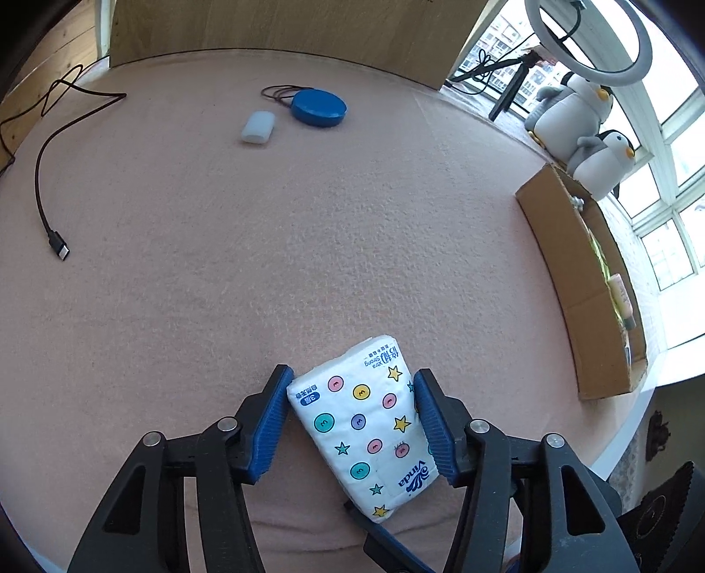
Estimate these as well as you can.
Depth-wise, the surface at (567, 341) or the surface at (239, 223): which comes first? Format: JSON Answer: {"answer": "surface at (239, 223)"}
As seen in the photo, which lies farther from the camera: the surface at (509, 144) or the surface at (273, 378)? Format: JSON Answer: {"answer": "surface at (509, 144)"}
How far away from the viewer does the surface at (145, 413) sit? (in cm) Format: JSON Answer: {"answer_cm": 9.2}
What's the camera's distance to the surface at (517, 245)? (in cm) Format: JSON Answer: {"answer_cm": 22.6}
